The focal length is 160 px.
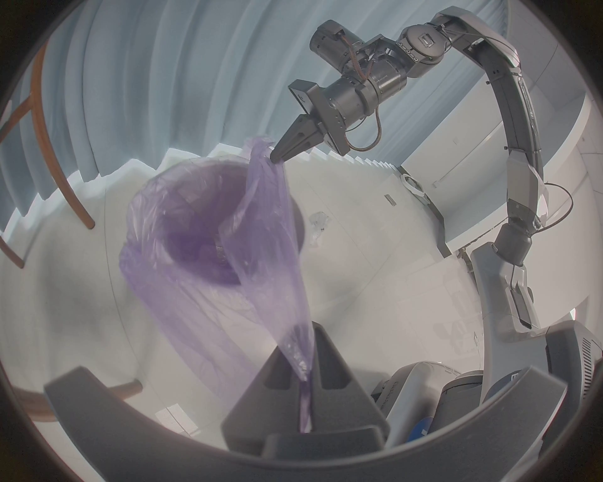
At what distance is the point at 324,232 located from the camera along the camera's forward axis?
64.0 cm

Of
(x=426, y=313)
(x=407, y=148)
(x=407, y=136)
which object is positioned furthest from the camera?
(x=407, y=148)

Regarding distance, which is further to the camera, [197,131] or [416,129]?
[416,129]

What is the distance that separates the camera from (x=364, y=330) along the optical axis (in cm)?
48.5

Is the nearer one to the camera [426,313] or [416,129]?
[426,313]

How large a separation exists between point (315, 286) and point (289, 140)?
0.416 meters

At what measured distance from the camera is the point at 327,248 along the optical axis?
60.2 cm

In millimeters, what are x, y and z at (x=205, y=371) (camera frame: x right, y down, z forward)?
(-171, 234, 216)

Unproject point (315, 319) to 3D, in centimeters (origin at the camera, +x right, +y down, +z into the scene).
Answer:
(4.4, 22.4, 44.0)

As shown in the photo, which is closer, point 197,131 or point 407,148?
point 197,131

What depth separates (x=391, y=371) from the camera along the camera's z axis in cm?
43.9

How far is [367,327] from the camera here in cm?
49.7

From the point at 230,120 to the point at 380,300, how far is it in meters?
0.941

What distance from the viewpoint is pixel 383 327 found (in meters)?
0.527

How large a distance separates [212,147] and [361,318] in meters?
0.853

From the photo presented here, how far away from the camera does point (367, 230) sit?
802mm

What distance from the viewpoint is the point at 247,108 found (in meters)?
0.494

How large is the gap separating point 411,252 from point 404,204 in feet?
2.308

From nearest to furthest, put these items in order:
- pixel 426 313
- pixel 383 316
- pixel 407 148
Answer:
pixel 383 316 < pixel 426 313 < pixel 407 148

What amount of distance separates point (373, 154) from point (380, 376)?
68.30 inches

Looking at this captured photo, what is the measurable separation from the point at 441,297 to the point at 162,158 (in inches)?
65.61

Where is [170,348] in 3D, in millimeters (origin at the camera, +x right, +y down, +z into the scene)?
(-264, 218, 235)

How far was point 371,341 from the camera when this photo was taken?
18.59 inches
